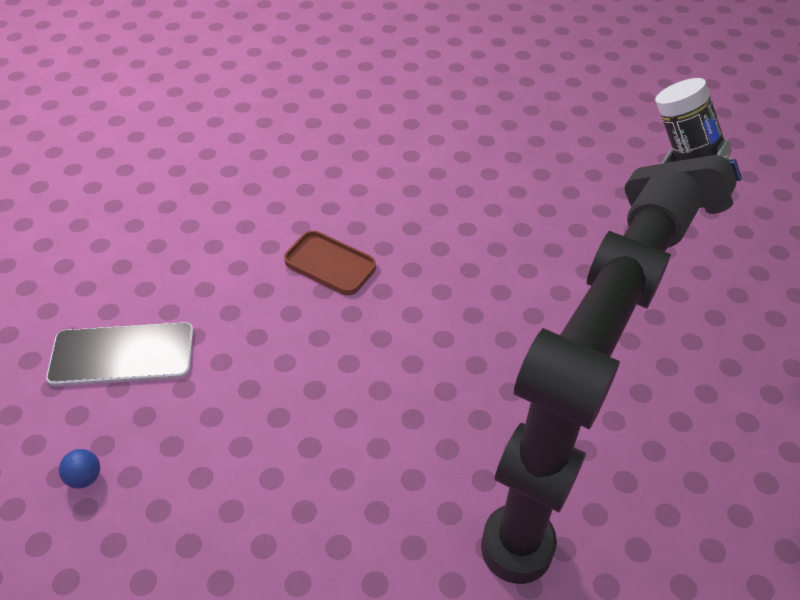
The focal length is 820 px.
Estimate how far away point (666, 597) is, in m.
0.78
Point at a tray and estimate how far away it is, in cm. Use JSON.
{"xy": [330, 262], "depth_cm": 104.8}
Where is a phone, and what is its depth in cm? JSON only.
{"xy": [121, 354], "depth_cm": 94.5}
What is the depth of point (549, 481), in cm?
64.9
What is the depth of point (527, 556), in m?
0.77
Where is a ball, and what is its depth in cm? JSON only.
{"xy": [79, 468], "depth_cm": 82.0}
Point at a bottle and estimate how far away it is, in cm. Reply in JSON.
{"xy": [691, 124], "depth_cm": 83.1}
